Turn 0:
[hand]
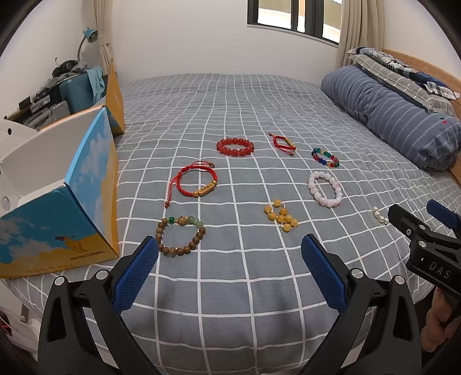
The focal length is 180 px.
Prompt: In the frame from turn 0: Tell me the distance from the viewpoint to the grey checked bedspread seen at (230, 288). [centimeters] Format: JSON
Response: {"answer_cm": 15.5}

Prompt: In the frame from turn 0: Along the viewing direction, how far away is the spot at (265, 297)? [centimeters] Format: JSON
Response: {"answer_cm": 14.6}

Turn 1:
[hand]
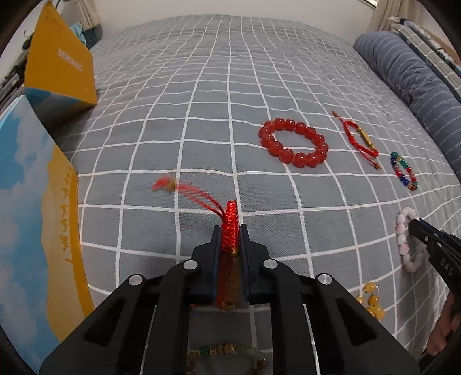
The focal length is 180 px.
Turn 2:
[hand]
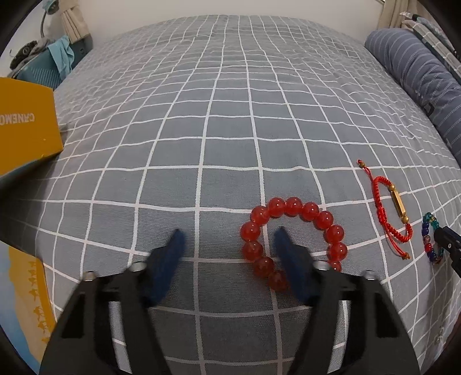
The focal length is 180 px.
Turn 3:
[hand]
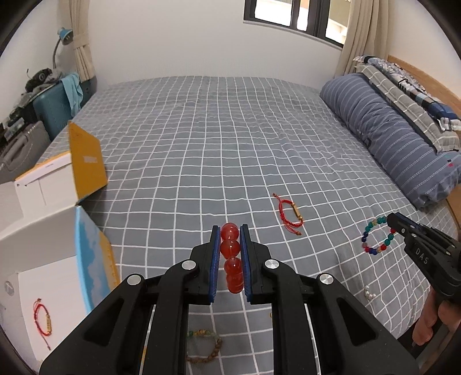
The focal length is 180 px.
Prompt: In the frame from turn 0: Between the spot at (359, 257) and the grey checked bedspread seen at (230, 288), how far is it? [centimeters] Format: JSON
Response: {"answer_cm": 16.7}

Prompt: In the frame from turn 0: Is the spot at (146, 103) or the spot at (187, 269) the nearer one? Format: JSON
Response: {"answer": "spot at (187, 269)"}

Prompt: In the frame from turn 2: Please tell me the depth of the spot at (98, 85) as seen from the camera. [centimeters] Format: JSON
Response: {"answer_cm": 30.6}

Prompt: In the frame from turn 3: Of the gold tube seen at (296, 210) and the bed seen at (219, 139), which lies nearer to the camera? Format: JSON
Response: {"answer": "gold tube"}

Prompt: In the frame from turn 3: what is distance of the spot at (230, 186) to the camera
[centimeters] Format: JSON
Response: {"answer_cm": 40.2}

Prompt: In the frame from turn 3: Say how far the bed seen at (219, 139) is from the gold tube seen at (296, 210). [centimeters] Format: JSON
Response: {"answer_cm": 33.1}

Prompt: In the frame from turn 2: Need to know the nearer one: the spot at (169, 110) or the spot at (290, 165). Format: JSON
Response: {"answer": "spot at (290, 165)"}

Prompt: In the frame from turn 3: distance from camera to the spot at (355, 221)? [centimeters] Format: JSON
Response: {"answer_cm": 34.5}

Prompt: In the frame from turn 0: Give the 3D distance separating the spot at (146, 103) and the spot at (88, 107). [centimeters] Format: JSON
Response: {"answer_cm": 51.0}

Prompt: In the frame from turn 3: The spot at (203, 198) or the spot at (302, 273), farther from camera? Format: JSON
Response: {"answer": "spot at (203, 198)"}

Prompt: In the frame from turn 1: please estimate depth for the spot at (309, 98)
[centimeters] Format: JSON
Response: {"answer_cm": 24.4}

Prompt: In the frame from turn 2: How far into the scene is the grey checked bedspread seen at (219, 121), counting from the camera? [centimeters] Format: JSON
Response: {"answer_cm": 18.2}

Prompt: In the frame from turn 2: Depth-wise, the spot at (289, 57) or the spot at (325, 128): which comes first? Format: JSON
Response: {"answer": "spot at (325, 128)"}

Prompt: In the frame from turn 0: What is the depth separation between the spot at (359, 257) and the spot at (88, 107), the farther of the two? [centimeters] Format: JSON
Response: {"answer_cm": 58.2}

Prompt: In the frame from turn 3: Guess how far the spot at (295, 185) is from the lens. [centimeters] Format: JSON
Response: {"answer_cm": 42.0}

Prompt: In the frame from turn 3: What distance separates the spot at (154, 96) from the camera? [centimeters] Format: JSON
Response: {"answer_cm": 75.1}

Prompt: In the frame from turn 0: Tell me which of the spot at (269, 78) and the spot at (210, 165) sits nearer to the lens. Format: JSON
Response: {"answer": "spot at (210, 165)"}

